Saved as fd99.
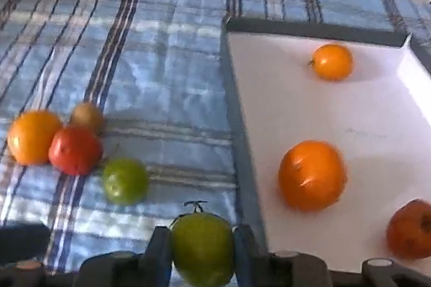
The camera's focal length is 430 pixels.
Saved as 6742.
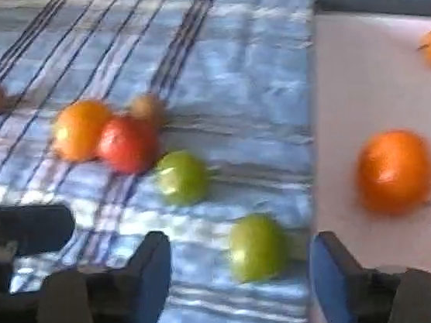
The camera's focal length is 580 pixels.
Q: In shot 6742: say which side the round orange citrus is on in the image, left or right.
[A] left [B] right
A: [B] right
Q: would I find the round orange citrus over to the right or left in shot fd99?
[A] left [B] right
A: [B] right
